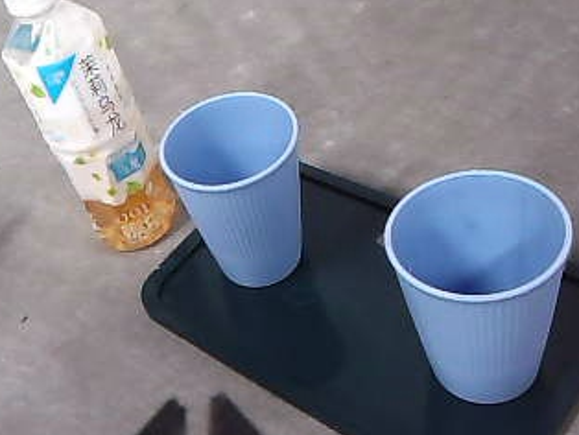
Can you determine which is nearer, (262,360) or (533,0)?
(262,360)

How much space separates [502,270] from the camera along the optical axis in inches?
18.16

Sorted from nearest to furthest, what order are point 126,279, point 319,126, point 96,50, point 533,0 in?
1. point 96,50
2. point 126,279
3. point 319,126
4. point 533,0

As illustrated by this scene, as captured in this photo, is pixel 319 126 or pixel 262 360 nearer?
pixel 262 360

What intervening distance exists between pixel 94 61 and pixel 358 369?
241 millimetres

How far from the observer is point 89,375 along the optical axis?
52.2 cm

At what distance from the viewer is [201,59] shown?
73.1cm

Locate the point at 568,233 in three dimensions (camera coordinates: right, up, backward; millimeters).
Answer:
(125, -7, -395)

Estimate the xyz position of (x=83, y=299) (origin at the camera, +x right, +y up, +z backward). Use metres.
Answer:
(-0.143, -0.057, -0.566)

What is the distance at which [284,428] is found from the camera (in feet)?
1.55

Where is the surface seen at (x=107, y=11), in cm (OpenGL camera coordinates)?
(-18.0, 20.5, -81.5)

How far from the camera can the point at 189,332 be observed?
0.52 m

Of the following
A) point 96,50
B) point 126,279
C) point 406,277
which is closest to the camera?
point 406,277

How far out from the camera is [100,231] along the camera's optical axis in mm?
581

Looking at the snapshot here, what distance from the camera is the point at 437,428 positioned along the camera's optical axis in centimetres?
45.5

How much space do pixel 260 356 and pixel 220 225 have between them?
0.278 ft

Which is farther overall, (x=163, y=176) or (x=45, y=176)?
(x=45, y=176)

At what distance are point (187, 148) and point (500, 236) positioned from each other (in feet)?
0.63

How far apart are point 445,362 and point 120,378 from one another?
0.663 feet

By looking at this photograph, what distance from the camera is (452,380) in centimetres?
45.0

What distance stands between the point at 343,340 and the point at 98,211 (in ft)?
0.62

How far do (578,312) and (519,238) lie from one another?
79 millimetres

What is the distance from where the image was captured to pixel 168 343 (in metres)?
0.53
